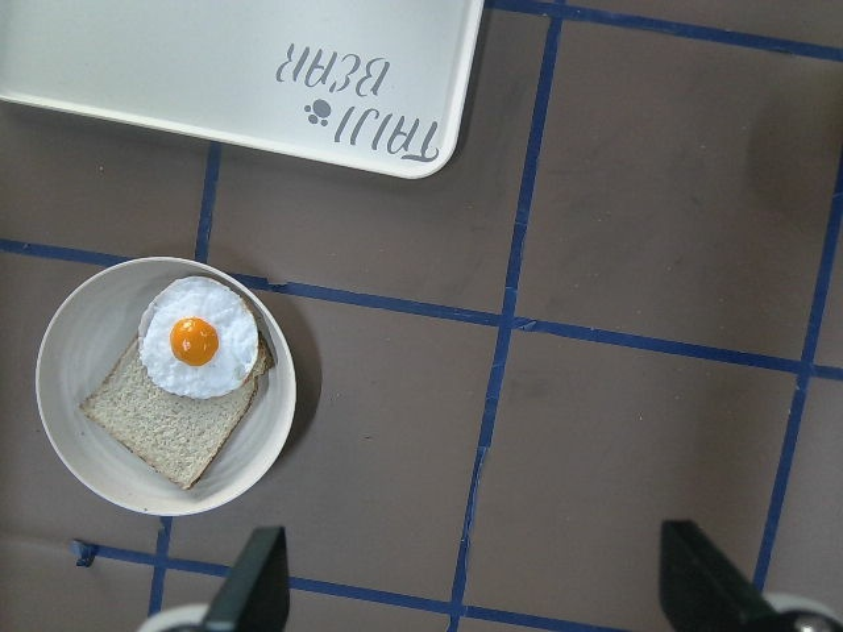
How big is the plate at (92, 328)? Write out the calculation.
Physical span ≈ 19.8 cm
Opposite edges: (147, 259), (184, 513)
Span in the image = √((184 − 147)² + (513 − 259)²) = 257 px
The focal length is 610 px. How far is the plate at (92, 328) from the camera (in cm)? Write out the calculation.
Depth = focal length × physical span ÷ span in the image = 610 × 19.8 ÷ 257 = 47.0 cm
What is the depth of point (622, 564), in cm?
49.7
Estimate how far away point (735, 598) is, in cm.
11.1
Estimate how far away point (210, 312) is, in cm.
46.1
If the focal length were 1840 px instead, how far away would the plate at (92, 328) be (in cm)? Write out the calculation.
Depth = focal length × physical span ÷ span in the image = 1840 × 19.8 ÷ 257 = 141.8 cm
